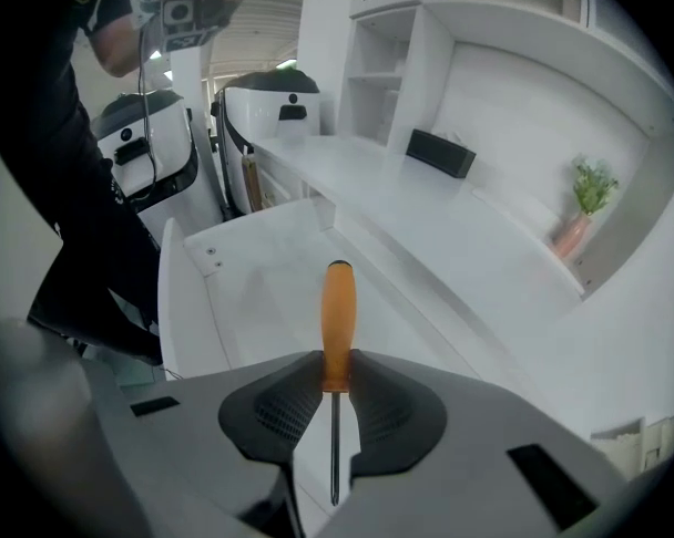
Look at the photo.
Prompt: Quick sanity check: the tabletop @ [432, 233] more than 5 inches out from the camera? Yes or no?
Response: yes

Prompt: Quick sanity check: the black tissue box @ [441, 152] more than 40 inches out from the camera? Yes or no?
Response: no

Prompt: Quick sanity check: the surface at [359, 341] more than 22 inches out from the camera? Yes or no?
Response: no

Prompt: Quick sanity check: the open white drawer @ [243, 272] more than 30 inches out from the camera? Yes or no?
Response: no

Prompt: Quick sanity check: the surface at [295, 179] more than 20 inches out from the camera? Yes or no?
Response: no

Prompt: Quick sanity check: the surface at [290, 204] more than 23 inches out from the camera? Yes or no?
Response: no

